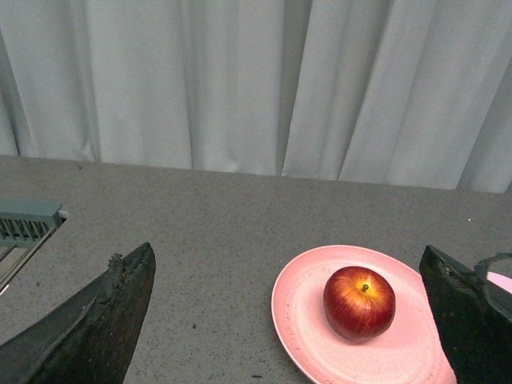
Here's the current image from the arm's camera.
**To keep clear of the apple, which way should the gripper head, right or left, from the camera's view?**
Left

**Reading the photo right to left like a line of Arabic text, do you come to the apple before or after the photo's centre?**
Before

